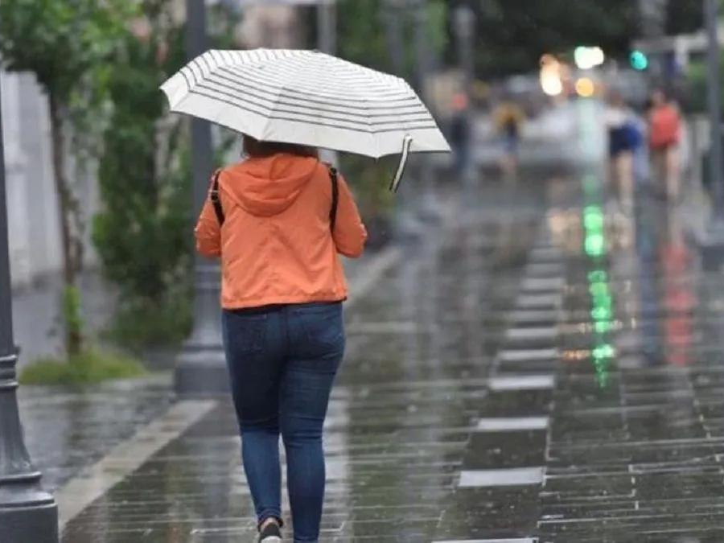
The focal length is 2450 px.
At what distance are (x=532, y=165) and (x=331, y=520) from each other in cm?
6138

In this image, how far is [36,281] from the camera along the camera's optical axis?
27924 mm

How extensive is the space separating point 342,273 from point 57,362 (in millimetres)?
8153

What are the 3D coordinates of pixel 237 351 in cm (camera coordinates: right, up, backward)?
(-42, -27, -824)

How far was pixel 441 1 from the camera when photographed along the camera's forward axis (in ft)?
151

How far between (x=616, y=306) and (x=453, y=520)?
10774 mm

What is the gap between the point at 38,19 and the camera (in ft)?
51.0

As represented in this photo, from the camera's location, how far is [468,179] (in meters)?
53.4

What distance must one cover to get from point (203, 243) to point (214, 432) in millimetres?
4675

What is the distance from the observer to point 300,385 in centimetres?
827

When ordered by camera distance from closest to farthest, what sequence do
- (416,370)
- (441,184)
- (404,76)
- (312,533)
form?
(312,533)
(416,370)
(404,76)
(441,184)

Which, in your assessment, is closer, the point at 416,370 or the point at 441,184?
the point at 416,370

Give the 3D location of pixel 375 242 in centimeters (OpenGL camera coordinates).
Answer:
(17, 37, -3152)

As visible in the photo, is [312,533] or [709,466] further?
[709,466]

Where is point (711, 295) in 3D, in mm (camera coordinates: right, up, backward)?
(2957, -204, -20752)

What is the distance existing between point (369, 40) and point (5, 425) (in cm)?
2617

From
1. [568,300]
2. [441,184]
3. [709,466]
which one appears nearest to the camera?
[709,466]

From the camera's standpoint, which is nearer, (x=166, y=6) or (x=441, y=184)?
(x=166, y=6)

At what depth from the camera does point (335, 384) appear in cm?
1541

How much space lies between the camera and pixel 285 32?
135 ft

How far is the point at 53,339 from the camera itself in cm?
1950

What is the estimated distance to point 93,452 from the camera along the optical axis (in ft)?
40.5

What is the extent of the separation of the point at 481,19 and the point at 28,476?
70440 mm
